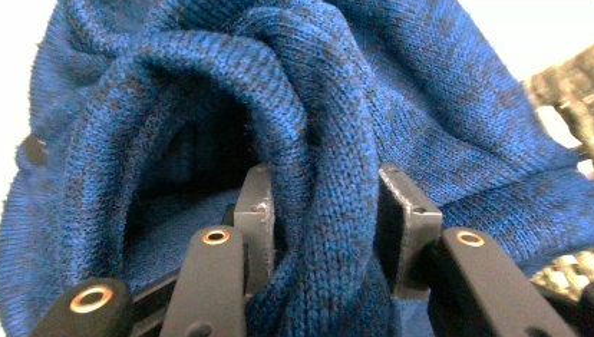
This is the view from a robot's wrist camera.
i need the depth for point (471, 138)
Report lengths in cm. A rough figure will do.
11 centimeters
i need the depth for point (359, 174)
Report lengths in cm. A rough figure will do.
7 centimeters
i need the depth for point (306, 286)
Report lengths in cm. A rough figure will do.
7 centimeters
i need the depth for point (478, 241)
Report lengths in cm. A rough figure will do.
7 centimeters
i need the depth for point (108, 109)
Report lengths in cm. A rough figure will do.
8 centimeters
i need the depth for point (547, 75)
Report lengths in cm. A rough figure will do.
20 centimeters
